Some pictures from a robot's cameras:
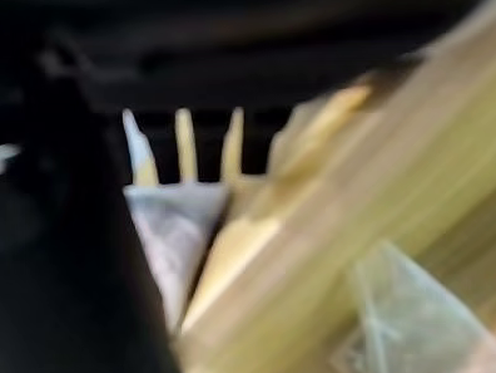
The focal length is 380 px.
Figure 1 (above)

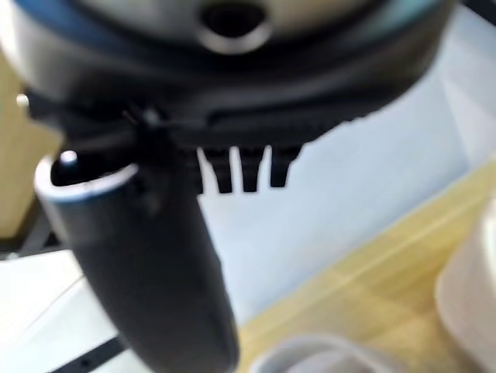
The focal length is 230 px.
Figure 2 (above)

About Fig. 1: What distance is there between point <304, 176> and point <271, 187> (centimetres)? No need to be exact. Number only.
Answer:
2
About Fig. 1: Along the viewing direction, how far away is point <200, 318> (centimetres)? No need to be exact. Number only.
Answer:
14
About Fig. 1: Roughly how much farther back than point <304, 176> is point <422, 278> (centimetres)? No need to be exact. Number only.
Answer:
19
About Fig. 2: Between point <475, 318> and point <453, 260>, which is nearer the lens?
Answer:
point <475, 318>
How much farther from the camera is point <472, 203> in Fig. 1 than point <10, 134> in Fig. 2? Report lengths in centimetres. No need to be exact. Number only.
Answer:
10
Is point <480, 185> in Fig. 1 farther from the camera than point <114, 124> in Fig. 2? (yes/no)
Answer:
Yes
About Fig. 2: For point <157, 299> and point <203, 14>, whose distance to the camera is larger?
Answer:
point <157, 299>
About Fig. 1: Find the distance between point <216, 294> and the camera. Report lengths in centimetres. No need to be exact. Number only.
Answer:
14
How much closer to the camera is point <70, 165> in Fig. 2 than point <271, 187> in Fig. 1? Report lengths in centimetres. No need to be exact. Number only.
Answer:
10
